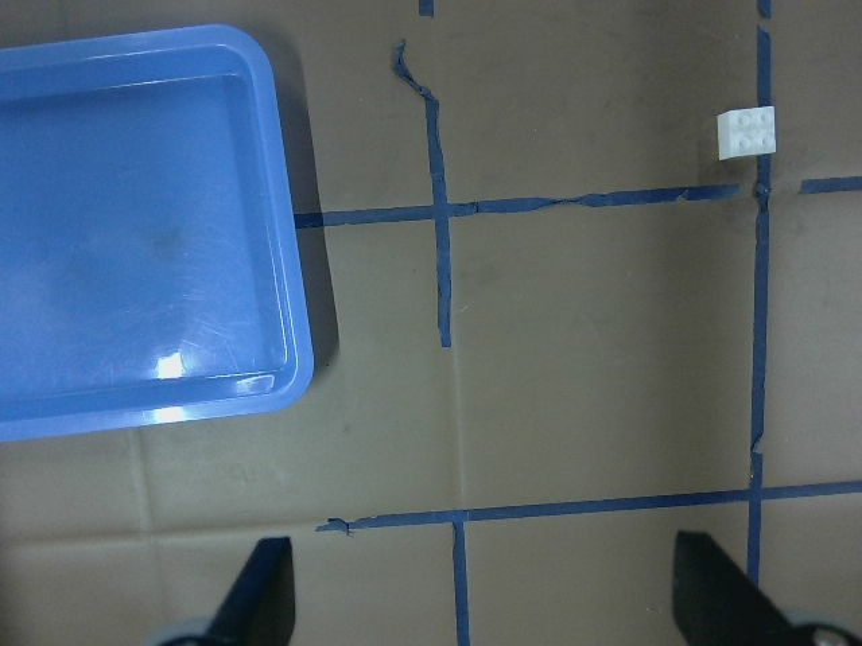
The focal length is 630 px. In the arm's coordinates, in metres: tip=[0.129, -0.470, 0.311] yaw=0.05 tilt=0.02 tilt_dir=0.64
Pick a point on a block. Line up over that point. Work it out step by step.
Block: at (746, 131)
Where the gripper would land: (444, 357)
Error right in the image ≈ 0.210 m
Error up in the image ≈ 0.158 m
Image right, in the arm's axes = (cos(yaw), sin(yaw)) = (cos(0.05), sin(0.05)) = (0.999, 0.050)
Image up, in the arm's axes = (-sin(yaw), cos(yaw)) = (-0.050, 0.999)
Move = error right * image right + error up * image up = 0.210 * (0.999, 0.050) + 0.158 * (-0.050, 0.999) = (0.202, 0.168) m
New position = tip + move = (0.129, -0.470) + (0.202, 0.168) = (0.331, -0.302) m
Length of the move = sqrt(0.202^2 + 0.168^2) = 0.263 m
Lined up to begin with (within 0.02 m)? 0.263 >= 0.02, so no
